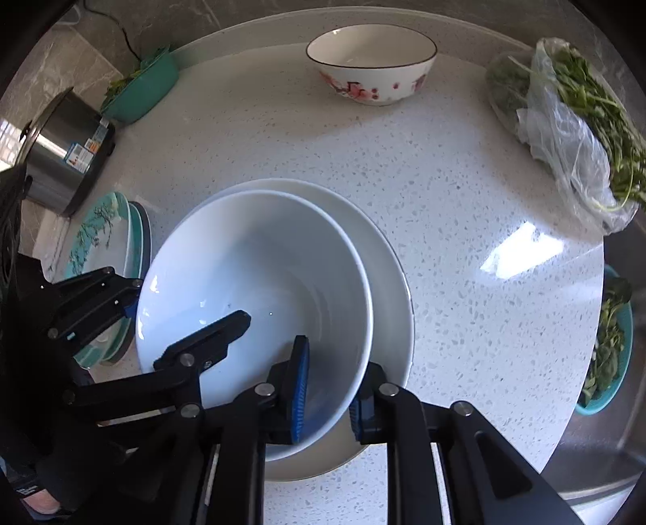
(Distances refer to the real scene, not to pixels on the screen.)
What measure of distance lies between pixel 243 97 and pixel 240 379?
289 millimetres

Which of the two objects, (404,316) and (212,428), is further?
(404,316)

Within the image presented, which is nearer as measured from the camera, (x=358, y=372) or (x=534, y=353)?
(x=358, y=372)

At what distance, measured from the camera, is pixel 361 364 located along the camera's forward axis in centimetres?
8.4

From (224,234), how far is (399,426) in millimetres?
114

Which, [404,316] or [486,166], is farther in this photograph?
[486,166]

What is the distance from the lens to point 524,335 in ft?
0.405

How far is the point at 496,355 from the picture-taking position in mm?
126

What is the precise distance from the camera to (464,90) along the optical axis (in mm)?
167

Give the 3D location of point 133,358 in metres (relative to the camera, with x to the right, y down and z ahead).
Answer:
(-0.191, 0.080, 0.189)

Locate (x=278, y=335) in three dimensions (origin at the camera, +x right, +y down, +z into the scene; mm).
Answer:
(-26, 32, 138)

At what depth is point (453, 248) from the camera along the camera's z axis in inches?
5.74

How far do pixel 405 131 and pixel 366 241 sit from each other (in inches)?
4.52

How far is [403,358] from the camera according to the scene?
114 mm

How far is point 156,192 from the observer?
224 mm

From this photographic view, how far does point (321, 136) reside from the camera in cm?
18.6

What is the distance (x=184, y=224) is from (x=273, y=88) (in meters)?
0.215

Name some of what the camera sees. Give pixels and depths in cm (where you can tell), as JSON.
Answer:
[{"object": "steel pot", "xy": [61, 154]}, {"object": "wider white dish", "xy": [390, 291], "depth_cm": 12.3}, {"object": "green basket", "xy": [141, 89]}, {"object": "plain white bowl", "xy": [250, 259], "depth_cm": 13.3}, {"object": "floral bowl", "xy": [372, 65]}]
